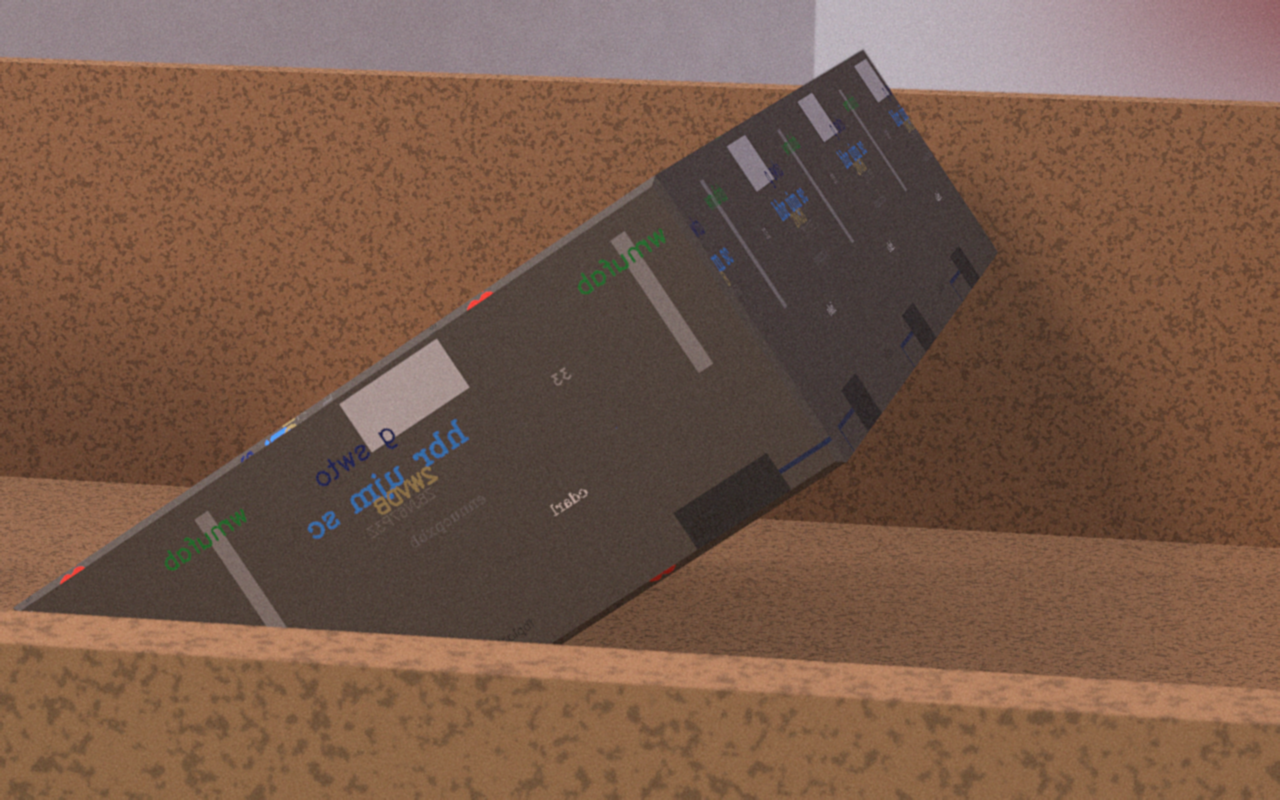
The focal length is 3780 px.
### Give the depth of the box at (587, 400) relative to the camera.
41.1 cm.

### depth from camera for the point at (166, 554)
42.3 cm.

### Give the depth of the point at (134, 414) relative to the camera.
64.9 cm.

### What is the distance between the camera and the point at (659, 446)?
41.0 cm.

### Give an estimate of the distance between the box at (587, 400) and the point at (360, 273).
23.2 cm.

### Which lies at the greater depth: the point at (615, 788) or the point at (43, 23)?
The point at (43, 23).

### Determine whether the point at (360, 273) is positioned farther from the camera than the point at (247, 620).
Yes.

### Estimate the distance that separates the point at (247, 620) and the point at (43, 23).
405.5 cm.

